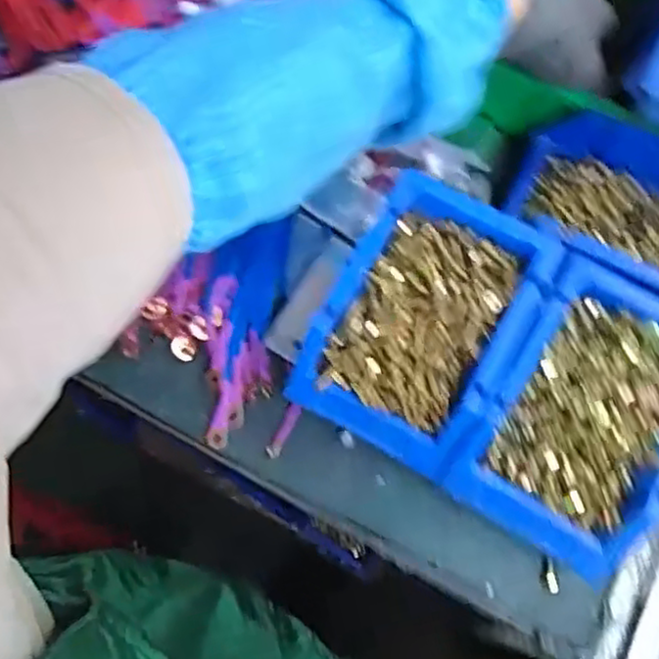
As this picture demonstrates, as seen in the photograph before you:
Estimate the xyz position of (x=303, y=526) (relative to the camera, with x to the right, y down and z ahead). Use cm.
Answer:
(-2.9, 21.8, 77.3)

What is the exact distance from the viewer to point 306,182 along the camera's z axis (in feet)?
1.064

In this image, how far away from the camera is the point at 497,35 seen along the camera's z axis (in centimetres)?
37.7

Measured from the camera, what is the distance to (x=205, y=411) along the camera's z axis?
1.471 feet

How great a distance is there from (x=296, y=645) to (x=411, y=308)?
0.300 m

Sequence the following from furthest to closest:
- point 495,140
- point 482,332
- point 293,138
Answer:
point 495,140 → point 482,332 → point 293,138

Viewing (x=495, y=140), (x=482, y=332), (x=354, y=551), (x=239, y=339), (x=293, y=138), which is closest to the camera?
(x=293, y=138)

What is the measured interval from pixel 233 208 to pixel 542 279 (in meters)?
0.208

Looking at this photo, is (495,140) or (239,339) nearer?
(239,339)

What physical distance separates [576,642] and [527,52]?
0.349 m

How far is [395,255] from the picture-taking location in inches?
16.83

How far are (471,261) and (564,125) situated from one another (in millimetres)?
128

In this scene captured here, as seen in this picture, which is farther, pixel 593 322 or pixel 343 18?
pixel 593 322

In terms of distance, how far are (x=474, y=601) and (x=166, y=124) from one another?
0.323m

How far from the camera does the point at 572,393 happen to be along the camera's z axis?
0.403 metres

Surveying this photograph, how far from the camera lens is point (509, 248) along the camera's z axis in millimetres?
426

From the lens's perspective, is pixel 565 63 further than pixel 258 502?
No

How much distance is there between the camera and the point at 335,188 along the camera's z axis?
489 mm

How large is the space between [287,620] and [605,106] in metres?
0.454

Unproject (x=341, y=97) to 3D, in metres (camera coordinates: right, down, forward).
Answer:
(0.005, -0.106, 0.320)

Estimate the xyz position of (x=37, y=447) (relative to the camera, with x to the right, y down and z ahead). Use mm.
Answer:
(-360, 145, 864)

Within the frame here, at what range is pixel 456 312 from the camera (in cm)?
41.8

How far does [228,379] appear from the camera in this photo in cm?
44.8
